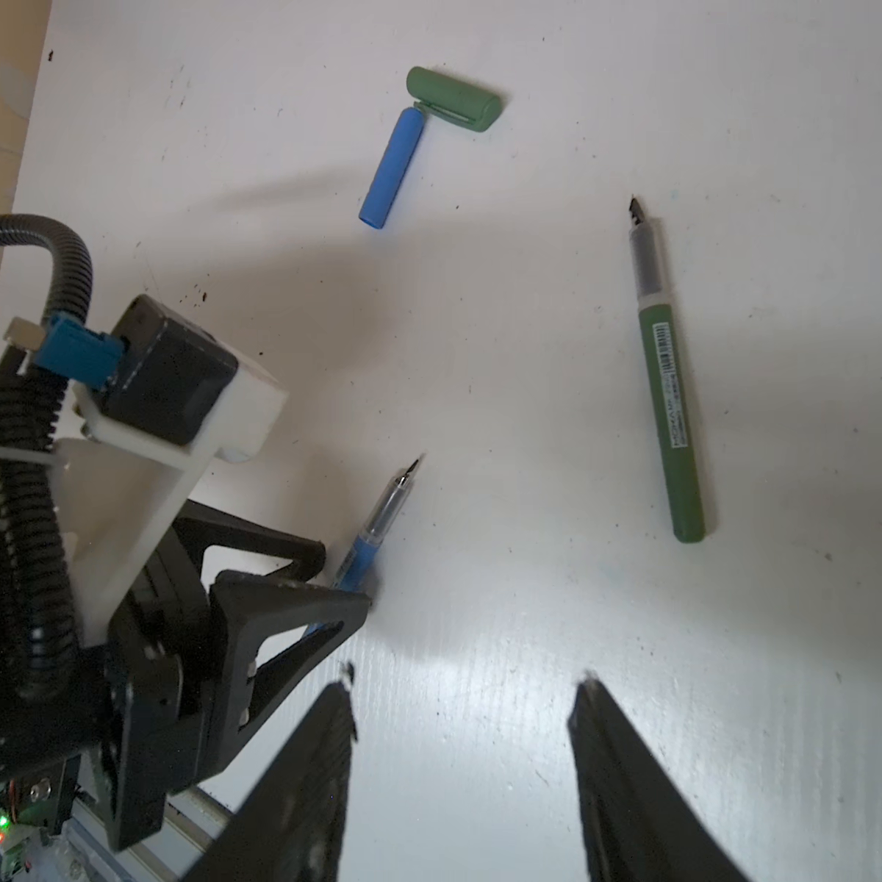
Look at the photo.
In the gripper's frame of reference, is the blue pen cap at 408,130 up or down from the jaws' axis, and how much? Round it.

10 centimeters up

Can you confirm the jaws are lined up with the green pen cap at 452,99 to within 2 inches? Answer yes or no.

no

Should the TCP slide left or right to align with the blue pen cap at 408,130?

left

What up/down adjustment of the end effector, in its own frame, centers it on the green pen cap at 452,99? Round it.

11 centimeters up

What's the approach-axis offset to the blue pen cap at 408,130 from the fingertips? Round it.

23 centimeters

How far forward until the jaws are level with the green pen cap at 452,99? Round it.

22 centimeters

